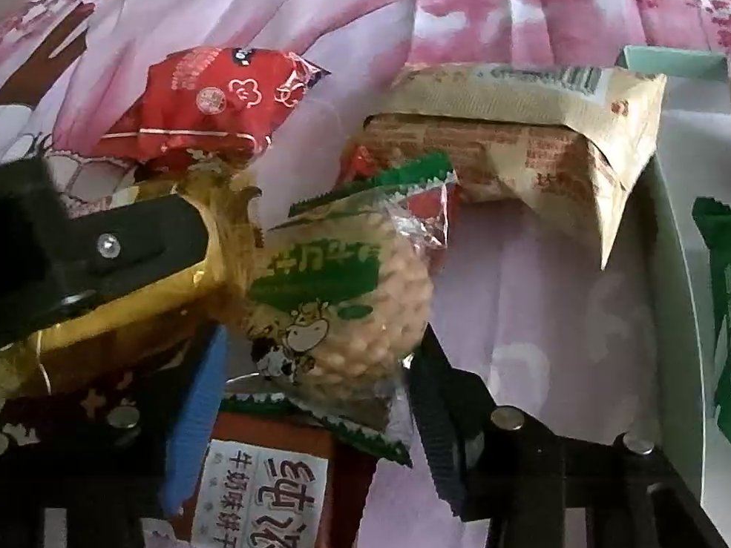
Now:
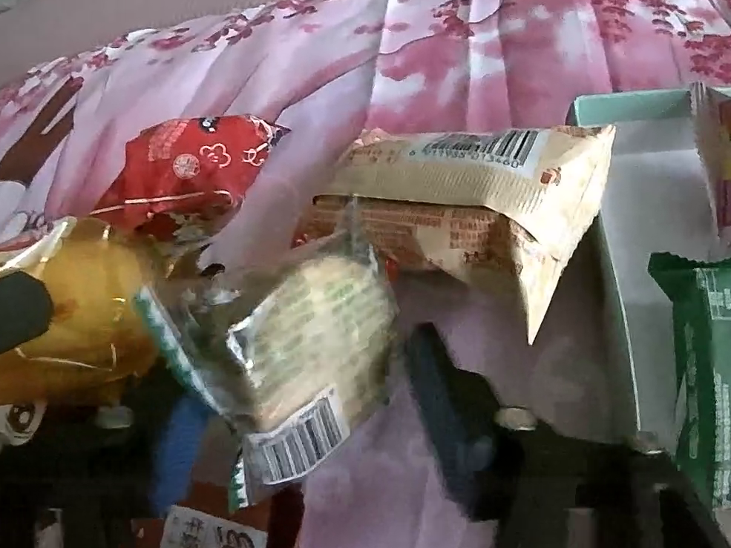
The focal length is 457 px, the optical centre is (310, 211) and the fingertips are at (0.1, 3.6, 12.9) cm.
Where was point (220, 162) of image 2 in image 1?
[250, 100]
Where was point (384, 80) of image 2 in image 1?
[426, 15]
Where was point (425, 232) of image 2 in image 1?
[500, 150]
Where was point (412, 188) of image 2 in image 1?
[484, 107]
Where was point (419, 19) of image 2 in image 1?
out of view
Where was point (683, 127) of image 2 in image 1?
[719, 91]
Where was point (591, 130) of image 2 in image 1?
[647, 75]
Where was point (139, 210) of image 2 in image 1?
[155, 142]
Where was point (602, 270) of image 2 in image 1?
[655, 208]
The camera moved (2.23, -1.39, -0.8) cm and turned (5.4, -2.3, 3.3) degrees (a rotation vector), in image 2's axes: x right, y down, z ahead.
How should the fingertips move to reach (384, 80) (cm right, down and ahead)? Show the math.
In image 1: (426, 15)
Lens distortion: too large to triangulate
Depth ≈ 21.3 cm
Right of the camera ≈ 3.6 cm
Down from the camera ≈ -6.4 cm
Offset = (right, down, depth) − fingertips = (3.6, -6.4, 21.3) − (0.1, 3.6, 12.9) = (3.5, -10.0, 8.4) cm
Between the fingers? no
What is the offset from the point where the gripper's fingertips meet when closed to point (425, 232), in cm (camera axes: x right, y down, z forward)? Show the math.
In image 1: (500, 150)
Lens distortion: too large to triangulate
Depth ≈ 11.5 cm
Right of the camera = (x − centre x) × depth ÷ focal length = (425 − 310) × 11.5 ÷ 457 = 2.9 cm
Down from the camera = (y − centre y) × depth ÷ focal length = (232 − 211) × 11.5 ÷ 457 = 0.5 cm
Offset = (right, down, depth) − fingertips = (2.9, 0.5, 11.5) − (0.1, 3.6, 12.9) = (2.8, -3.1, -1.4) cm
Between the fingers? no
